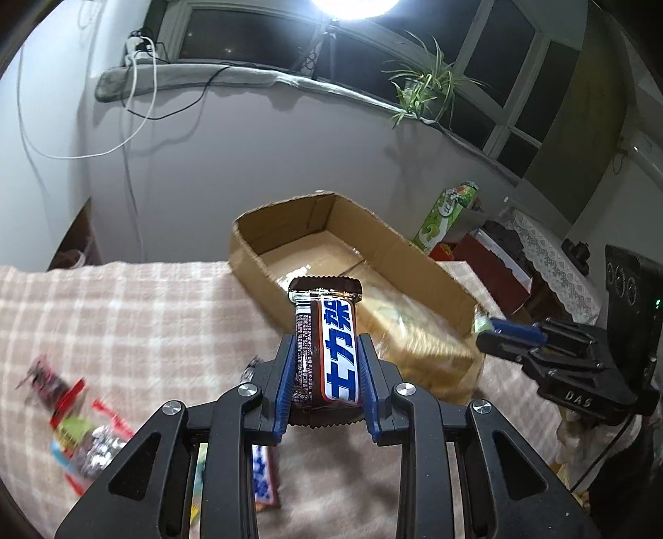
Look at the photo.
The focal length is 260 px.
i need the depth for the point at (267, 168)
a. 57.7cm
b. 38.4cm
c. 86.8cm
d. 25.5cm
a
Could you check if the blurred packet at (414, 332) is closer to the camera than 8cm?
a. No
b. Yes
a
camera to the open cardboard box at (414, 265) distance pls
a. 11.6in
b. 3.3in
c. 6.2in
a
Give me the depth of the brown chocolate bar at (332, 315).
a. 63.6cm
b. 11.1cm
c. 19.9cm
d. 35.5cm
b
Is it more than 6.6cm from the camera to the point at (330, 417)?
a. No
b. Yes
b
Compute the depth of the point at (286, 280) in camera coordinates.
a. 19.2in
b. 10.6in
b
